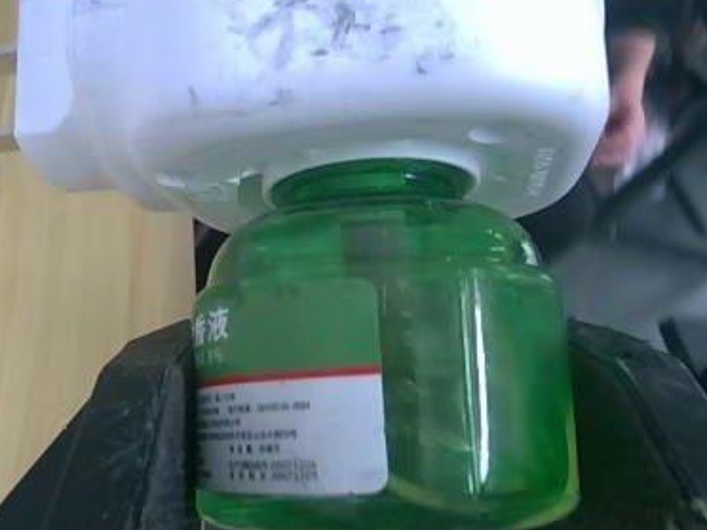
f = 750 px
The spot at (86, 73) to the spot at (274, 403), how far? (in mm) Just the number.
42
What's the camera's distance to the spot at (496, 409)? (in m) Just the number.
0.072
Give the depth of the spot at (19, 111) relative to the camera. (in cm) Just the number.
9.1
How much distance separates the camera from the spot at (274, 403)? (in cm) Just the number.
7.3
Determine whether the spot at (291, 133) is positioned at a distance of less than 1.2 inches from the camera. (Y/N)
N
